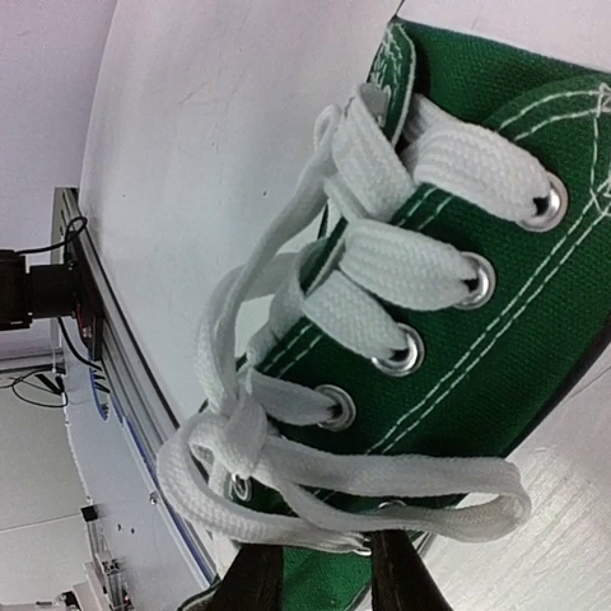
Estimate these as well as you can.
displacement to the knot, fingertip origin, gripper axes
(in centimetres) -> Left: 1.9 centimeters, up: 3.4 centimeters and back: 0.6 centimeters.
Quick one: fingertip distance to the shoe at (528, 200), in centimetres? -> 8.0 centimeters.
